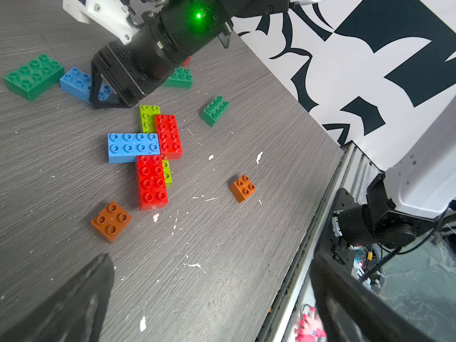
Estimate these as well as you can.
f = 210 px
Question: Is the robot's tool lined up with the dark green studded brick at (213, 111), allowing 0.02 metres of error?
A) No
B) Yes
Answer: A

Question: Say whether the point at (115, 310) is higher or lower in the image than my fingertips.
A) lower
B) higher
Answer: A

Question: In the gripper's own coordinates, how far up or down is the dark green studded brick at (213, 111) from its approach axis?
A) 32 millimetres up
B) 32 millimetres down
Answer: B

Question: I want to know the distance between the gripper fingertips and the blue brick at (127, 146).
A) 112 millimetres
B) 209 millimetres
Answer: B

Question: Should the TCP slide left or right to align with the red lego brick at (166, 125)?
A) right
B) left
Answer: B

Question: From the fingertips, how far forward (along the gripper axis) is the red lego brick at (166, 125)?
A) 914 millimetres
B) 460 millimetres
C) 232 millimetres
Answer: C

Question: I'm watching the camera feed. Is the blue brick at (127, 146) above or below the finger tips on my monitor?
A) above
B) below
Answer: A

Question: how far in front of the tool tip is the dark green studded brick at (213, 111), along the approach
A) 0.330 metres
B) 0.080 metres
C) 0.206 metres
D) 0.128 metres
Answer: A

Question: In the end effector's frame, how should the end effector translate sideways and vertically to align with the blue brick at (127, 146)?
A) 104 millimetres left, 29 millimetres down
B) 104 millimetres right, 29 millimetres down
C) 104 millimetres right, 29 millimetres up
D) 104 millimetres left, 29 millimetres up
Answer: A

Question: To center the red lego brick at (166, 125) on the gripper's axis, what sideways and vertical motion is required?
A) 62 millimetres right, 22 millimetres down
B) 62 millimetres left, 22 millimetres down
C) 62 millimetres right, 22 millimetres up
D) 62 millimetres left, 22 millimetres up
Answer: B

